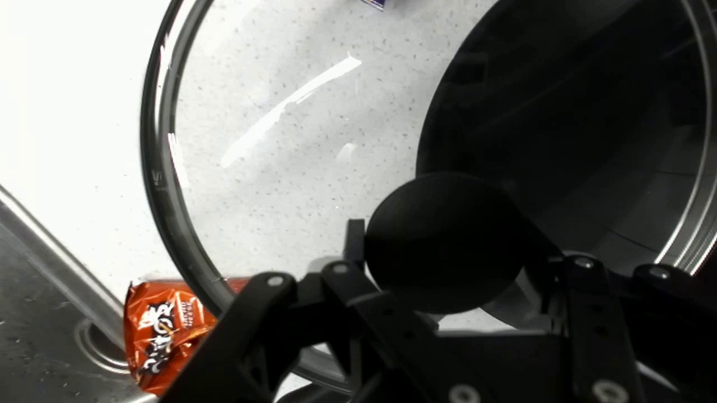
Of pixel x=252, y=87 and pixel x=363, y=246, the camera is closer to pixel x=363, y=246.
The estimated depth of pixel x=527, y=360 from the camera is 85 mm.
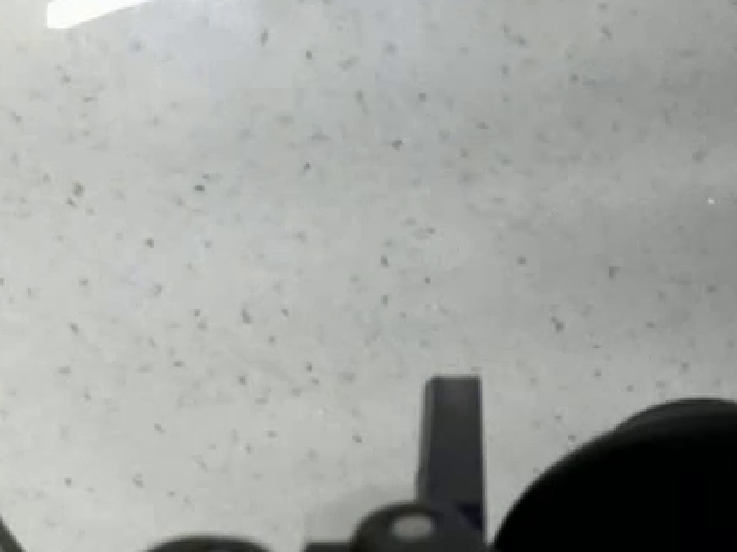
Of pixel x=80, y=509 and pixel x=649, y=233, the camera is closer to pixel x=649, y=233.
The estimated depth of pixel x=620, y=211 from the camera is 300 mm.
